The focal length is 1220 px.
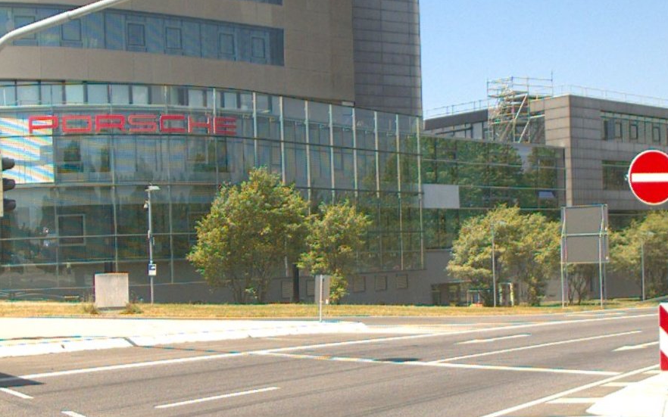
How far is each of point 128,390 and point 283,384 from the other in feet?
7.63

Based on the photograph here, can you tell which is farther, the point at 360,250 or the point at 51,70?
the point at 51,70

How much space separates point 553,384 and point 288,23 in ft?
194

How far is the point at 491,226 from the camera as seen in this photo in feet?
228

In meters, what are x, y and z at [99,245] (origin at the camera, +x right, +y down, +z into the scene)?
(-10.50, 1.57, 54.15)

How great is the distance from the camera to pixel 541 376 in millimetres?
19206

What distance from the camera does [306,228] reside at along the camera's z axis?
52228mm

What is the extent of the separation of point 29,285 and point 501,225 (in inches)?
1078

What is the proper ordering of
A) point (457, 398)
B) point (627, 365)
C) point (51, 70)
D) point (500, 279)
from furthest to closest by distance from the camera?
point (500, 279), point (51, 70), point (627, 365), point (457, 398)

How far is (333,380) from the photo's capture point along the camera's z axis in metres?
18.3

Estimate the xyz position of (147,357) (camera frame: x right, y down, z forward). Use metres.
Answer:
(-3.31, 2.52, 21.41)

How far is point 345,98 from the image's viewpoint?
7891 cm

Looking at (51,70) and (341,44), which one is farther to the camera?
(341,44)

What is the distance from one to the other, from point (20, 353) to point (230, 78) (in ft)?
169

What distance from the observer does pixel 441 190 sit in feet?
252

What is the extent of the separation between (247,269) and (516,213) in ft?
76.6

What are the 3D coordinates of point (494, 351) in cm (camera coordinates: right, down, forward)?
(323, 275, 2484)

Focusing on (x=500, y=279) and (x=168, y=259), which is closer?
(x=168, y=259)

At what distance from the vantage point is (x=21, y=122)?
53792mm

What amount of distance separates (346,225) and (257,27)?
21004 mm

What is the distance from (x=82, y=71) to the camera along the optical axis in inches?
2555

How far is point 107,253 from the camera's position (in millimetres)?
54466

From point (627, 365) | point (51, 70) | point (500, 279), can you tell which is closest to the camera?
point (627, 365)
